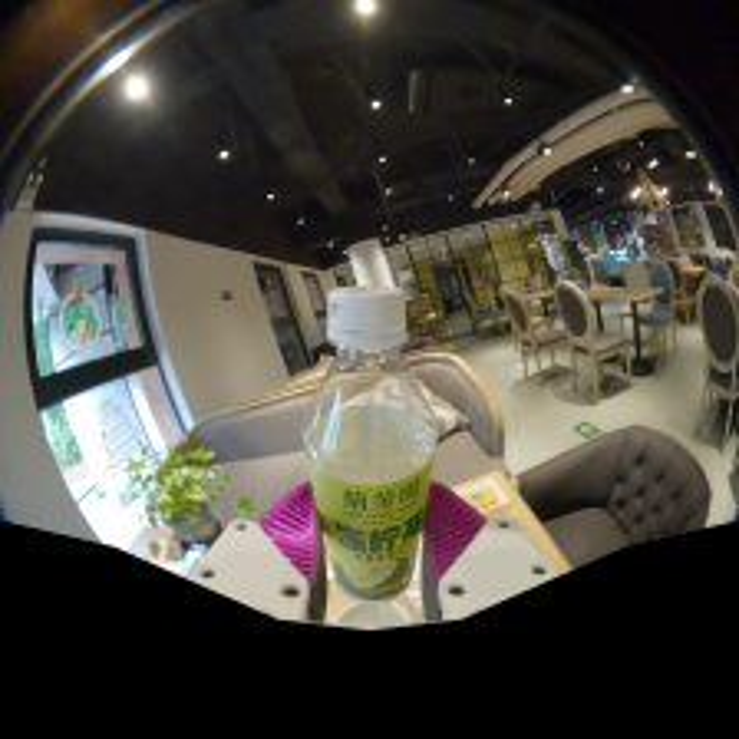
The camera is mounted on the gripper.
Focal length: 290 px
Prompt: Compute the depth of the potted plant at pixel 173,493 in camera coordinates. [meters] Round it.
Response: 0.5 m.

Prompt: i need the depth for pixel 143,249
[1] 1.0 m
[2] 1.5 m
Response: [2] 1.5 m

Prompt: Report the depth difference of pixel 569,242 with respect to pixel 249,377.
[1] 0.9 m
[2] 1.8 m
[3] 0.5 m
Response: [2] 1.8 m

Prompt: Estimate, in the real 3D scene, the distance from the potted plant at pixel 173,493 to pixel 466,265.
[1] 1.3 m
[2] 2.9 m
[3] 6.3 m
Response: [3] 6.3 m

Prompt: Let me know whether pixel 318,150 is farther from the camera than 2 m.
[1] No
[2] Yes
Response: [2] Yes

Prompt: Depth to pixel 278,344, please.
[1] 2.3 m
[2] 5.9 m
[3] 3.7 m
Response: [3] 3.7 m

